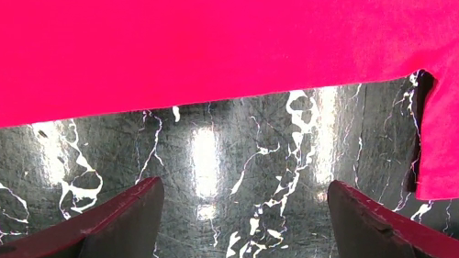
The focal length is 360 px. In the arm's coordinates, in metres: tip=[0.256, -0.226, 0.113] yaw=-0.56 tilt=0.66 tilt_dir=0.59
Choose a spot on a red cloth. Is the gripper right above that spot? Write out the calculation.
Red cloth: at (106, 16)
Where the gripper would land: (201, 133)
Error right in the image ≈ -0.055 m
Error up in the image ≈ 0.073 m
Image right, in the arm's axes = (cos(yaw), sin(yaw)) = (cos(-0.56), sin(-0.56)) = (0.847, -0.531)
Image up, in the arm's axes = (-sin(yaw), cos(yaw)) = (0.531, 0.847)
Move = error right × image right + error up × image up = -0.055 × (0.847, -0.531) + 0.073 × (0.531, 0.847) = (-0.008, 0.091) m
Goal = tip + move = (0.256, -0.226) + (-0.008, 0.091) = (0.248, -0.135) m
Distance to move = √((-0.008)² + 0.091²) = 0.091 m
Lined up (within 0.02 m)? 0.091 ≥ 0.02, so no
